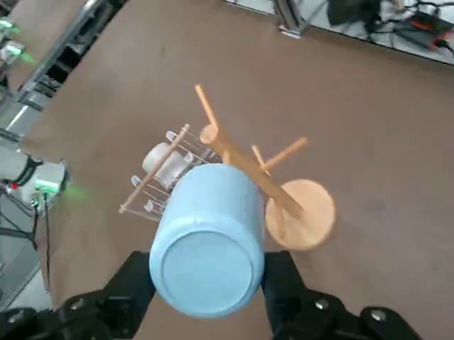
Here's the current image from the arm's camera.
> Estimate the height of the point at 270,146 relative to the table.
approximately 0.0 cm
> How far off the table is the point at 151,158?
approximately 16.3 cm
